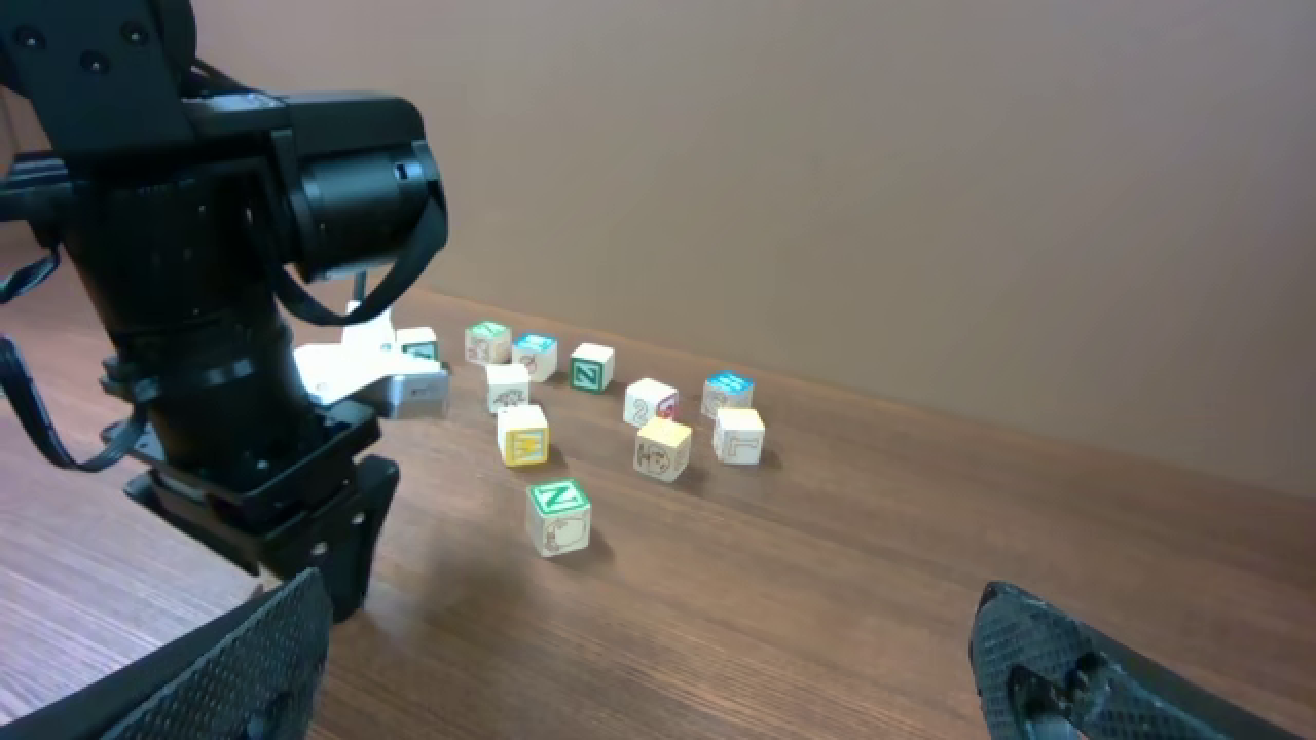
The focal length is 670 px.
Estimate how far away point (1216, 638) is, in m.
0.36
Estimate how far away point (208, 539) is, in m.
0.27
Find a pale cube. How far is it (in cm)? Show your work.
Pixel: (665, 434)
Edge pixels: (656, 477), (669, 421)
Apparent span = √((669 - 656)² + (477 - 421)²) = 57 px
Real span ≈ 4.0 cm
Distance = focal length · real span / apparent span = 670 · 4.0 / 57 = 47.0 cm
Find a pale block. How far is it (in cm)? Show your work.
Pixel: (560, 506)
Edge pixels: (559, 479), (559, 553)
Apparent span = 553 - 479 = 74 px
Real span ≈ 4.2 cm
Distance = focal length · real span / apparent span = 670 · 4.2 / 74 = 38.0 cm
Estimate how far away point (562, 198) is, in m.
0.67
